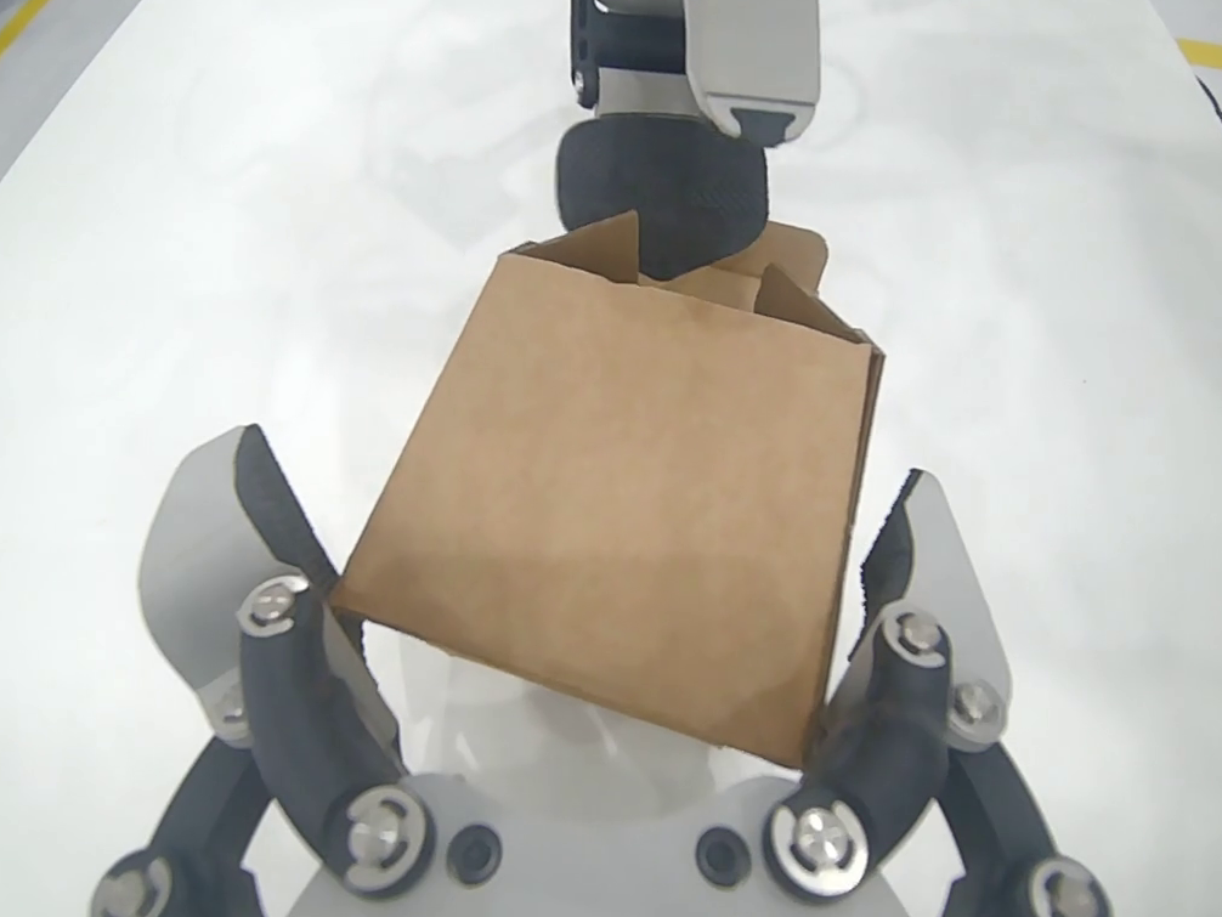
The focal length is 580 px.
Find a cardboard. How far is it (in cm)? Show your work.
Location: (616, 509)
Edge pixels: (439, 377), (851, 518)
Span in pixels = sqrt((851 - 439)^2 + (518 - 377)^2) = 435 px
Actual span: about 8.0 cm
Depth = focal length * actual span / span in pixels = 580 * 8.0 / 435 = 10.7 cm
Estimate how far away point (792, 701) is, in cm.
8.8
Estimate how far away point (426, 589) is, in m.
0.096
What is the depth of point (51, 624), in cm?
17.2
